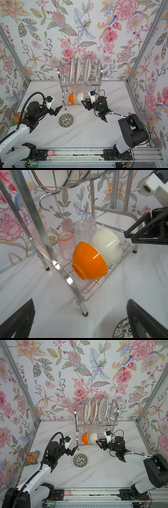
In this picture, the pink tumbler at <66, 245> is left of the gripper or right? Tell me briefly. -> left
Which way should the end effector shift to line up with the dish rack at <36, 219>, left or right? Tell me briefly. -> Should be left.
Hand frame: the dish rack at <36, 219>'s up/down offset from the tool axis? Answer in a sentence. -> Go 6.3 cm up.
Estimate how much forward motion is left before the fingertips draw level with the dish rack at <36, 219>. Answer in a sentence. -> The dish rack at <36, 219> is 9.3 cm ahead.
